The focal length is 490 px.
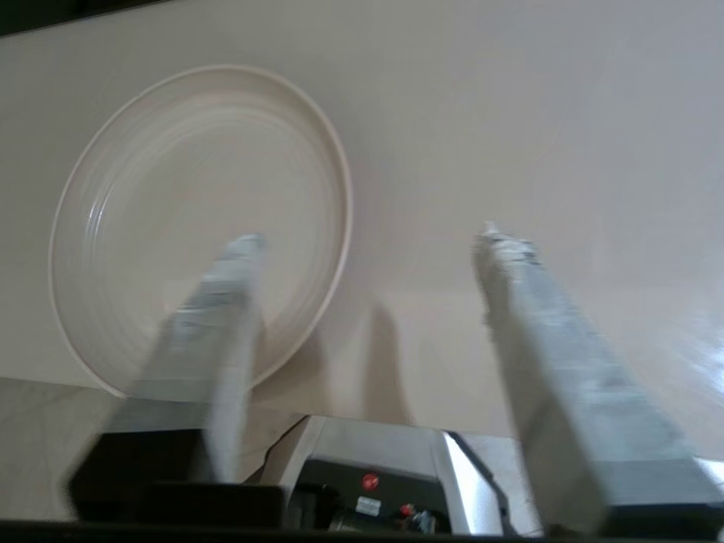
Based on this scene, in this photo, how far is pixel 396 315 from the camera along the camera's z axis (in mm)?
242

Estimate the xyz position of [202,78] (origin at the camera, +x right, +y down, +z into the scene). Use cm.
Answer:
(-9.9, -12.0, 29.5)

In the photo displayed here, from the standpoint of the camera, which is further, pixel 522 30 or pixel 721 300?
pixel 522 30

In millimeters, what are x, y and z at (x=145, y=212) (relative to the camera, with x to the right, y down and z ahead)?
(-137, -37, 299)

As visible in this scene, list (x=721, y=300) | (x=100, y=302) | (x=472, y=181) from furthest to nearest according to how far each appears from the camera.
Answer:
(x=100, y=302) → (x=472, y=181) → (x=721, y=300)

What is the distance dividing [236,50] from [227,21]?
24 mm

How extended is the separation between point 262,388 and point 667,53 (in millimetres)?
255

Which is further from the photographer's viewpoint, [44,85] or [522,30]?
[44,85]

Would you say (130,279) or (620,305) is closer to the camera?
(620,305)

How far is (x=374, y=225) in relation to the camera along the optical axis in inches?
10.04

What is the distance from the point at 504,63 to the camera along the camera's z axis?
0.253 metres

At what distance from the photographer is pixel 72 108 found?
0.335m

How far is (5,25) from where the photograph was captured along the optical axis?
1.229ft

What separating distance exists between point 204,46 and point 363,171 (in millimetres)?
147

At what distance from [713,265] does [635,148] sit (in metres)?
0.061

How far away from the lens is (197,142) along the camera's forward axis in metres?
0.297

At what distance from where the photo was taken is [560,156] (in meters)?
0.236

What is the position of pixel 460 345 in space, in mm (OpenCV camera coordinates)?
(46, 35, 231)

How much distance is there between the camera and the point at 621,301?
0.711 feet

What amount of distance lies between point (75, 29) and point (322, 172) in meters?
0.245

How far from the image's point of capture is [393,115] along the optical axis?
0.265 m

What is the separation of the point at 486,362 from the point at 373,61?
0.175m

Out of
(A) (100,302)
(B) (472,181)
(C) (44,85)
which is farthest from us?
(C) (44,85)
